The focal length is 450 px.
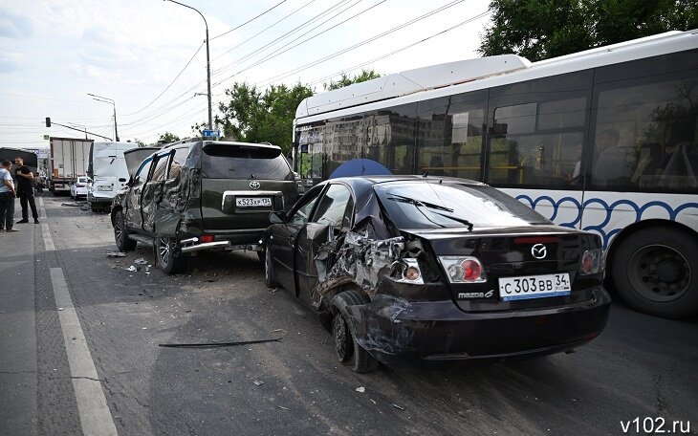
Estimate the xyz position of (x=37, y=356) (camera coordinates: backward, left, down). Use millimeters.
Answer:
(-3746, 2599, 1154)

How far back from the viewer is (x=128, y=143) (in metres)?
20.3

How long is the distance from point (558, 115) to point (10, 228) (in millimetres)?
13505

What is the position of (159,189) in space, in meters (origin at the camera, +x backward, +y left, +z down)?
(-7.28, 3.08, -0.46)

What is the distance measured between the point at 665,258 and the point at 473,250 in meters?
3.69

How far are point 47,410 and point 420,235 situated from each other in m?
2.64

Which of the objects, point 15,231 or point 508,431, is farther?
point 15,231

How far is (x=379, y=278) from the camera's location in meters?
3.03

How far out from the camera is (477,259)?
279 centimetres

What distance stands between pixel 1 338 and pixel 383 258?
12.1 ft

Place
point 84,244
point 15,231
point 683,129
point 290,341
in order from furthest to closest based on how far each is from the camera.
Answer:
point 15,231 > point 84,244 > point 683,129 > point 290,341

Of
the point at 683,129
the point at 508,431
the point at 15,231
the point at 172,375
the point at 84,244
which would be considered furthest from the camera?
the point at 15,231

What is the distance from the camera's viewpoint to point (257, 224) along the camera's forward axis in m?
6.83

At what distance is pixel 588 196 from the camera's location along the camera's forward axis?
572cm

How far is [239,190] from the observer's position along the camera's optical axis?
6.64m

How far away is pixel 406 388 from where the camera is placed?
3.19m

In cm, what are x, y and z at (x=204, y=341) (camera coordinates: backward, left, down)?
(-411, 133, 114)

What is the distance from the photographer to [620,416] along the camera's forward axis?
9.38ft

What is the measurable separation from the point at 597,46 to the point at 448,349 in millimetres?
13795

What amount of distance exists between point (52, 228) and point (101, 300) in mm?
9268

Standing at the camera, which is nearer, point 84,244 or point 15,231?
point 84,244

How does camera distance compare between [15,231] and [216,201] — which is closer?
[216,201]

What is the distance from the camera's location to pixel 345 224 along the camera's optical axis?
3824 millimetres
